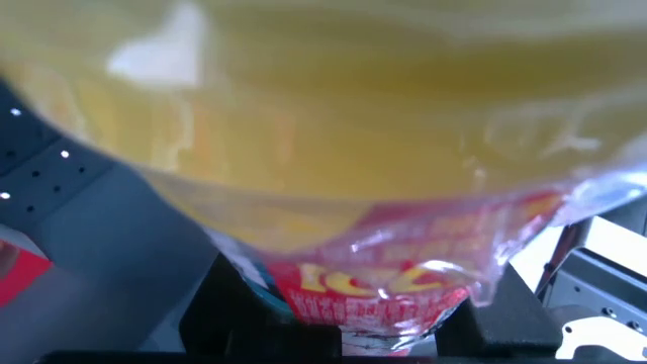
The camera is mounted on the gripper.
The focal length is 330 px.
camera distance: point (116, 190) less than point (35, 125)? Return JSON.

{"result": false}

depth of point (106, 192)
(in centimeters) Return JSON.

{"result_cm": 28.2}

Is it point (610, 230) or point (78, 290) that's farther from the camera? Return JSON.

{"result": "point (610, 230)"}

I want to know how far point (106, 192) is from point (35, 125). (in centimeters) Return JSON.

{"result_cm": 7.0}

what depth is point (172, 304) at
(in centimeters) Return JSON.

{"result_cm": 23.5}

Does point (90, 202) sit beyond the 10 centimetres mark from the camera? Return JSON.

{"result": true}

